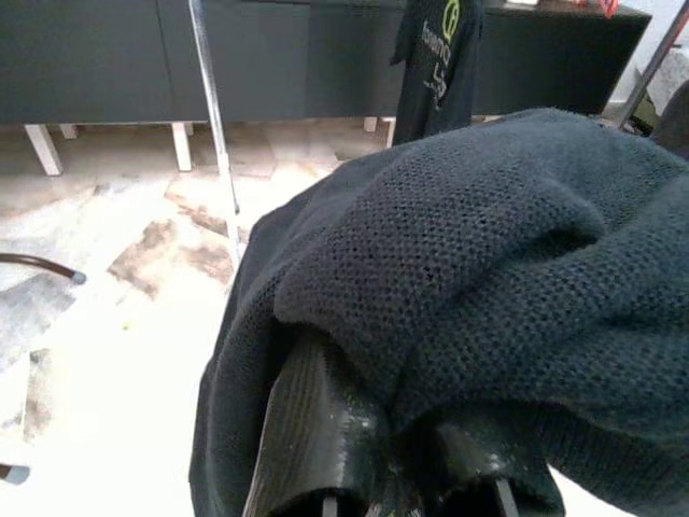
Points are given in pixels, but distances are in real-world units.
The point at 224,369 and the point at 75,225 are 1.359 metres apart.
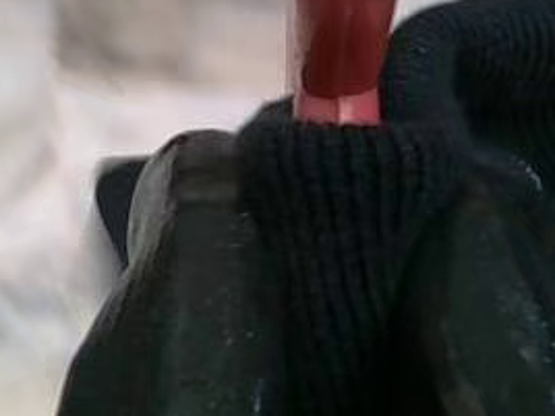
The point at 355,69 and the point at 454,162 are 0.014 metres apart.
